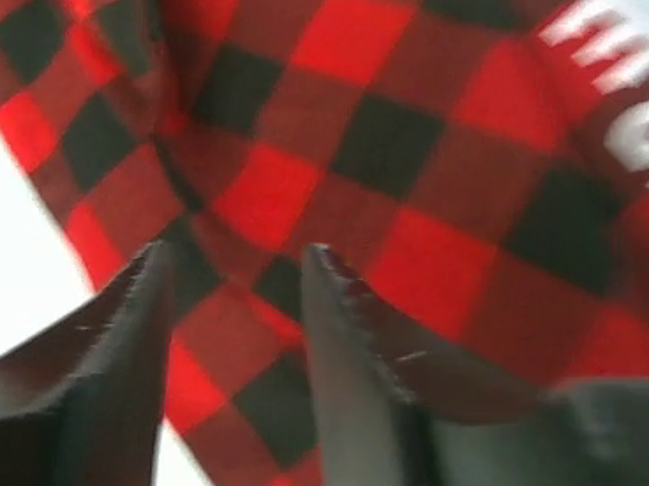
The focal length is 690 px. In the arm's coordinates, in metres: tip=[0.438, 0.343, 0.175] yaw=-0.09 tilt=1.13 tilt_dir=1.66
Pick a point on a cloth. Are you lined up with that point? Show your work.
Cloth: pixel (254, 27)
Spot straight below the gripper: (373, 274)
Gap right in the image: about -0.047 m
Gap up in the image: about 0.114 m
Image right, in the arm's axes = (cos(yaw), sin(yaw)) = (cos(-0.09), sin(-0.09)) = (0.996, -0.090)
Image up, in the arm's axes = (-sin(yaw), cos(yaw)) = (0.090, 0.996)
Move = gap right * image right + gap up * image up = -0.047 * (0.996, -0.090) + 0.114 * (0.090, 0.996) = (-0.037, 0.118) m
Goal = tip + move = (0.438, 0.343) + (-0.037, 0.118) = (0.401, 0.461) m
Distance to move = sqrt((-0.037)^2 + 0.118^2) = 0.124 m
Lined up (within 0.02 m)? 0.124 >= 0.02, so no
